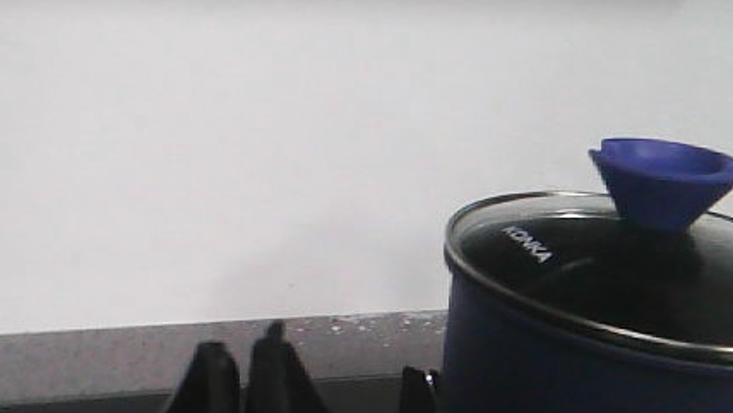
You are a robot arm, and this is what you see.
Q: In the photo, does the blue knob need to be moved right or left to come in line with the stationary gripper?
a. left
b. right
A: a
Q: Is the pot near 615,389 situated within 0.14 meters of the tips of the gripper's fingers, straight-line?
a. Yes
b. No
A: b
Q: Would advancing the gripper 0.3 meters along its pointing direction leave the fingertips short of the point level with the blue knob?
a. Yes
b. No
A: b
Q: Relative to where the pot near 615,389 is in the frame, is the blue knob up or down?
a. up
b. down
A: a
